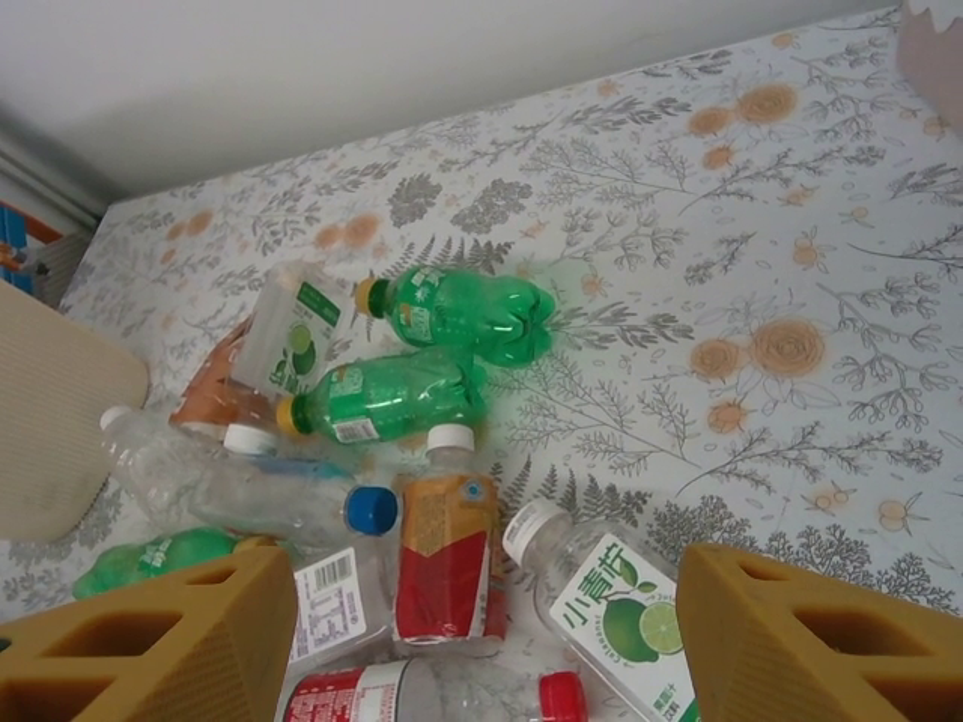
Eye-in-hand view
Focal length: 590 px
Q: Nudging the white-pink tissue box located at (930, 30) so it sits further from the image's vertical centre line means moving it which way, left or right?
A: right
Q: Scanning this image right to left, as in Arabic, would you reach the white-pink tissue box located at (930, 30) before or after the centre?
A: before
